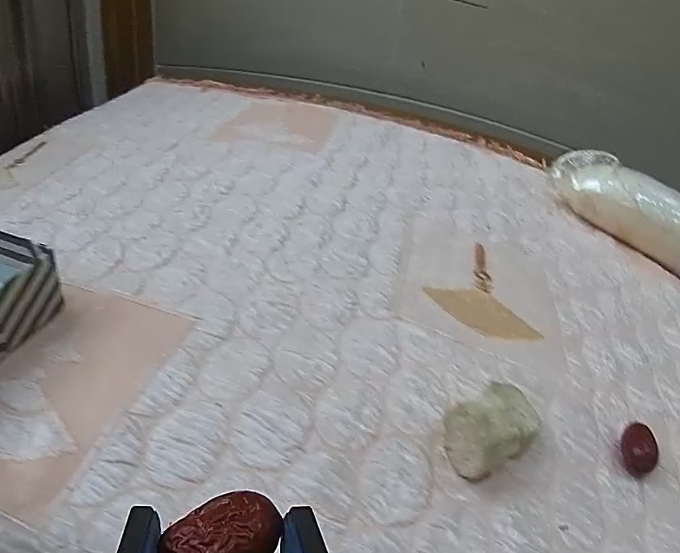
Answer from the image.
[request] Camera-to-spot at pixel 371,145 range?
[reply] 51.7 centimetres
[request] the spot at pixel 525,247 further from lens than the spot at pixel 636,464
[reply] Yes
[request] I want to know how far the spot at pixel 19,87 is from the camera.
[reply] 58.4 centimetres
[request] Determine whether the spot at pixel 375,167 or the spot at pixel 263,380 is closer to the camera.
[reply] The spot at pixel 263,380
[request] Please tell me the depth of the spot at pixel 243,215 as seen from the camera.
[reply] 35.8 centimetres
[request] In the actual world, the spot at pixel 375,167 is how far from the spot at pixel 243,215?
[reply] 15.6 centimetres
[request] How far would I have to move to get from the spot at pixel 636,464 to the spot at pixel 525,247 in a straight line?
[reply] 20.4 centimetres
